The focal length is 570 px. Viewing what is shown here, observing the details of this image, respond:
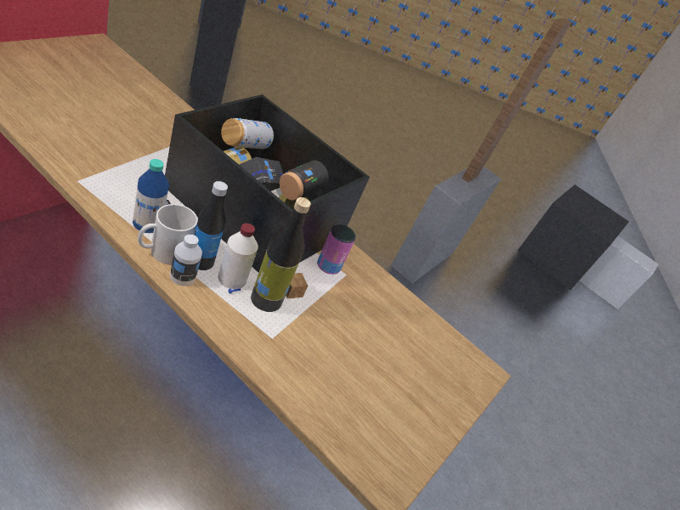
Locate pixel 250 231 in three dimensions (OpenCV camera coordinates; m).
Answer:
(-0.195, -0.051, 1.238)

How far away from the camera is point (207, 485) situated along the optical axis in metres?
1.711

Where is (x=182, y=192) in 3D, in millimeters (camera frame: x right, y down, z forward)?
(-405, -160, 1460)

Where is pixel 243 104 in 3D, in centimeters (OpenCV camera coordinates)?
(-25.9, -40.2, 152.5)

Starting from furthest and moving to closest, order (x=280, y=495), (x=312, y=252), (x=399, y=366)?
(x=280, y=495) > (x=312, y=252) > (x=399, y=366)

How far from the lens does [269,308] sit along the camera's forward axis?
1304mm

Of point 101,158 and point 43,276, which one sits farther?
point 43,276

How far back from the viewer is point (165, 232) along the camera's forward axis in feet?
4.099

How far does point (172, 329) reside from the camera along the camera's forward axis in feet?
6.793

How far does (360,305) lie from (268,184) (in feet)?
1.243

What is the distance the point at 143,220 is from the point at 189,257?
0.193 m

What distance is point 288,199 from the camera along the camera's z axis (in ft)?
4.724

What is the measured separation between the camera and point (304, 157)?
61.15 inches

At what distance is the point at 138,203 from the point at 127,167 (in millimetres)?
247

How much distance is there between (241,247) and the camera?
4.094 ft

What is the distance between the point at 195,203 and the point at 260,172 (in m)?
0.206

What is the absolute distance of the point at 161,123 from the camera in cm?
170.1

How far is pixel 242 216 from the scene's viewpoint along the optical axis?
1.348 metres

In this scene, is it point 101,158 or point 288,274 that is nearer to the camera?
point 288,274

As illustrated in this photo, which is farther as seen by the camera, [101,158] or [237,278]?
[101,158]

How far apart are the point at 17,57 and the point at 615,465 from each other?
2.616 metres

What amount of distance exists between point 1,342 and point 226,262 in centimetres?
101.9

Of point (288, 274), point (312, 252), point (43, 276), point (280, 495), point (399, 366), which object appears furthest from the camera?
point (43, 276)
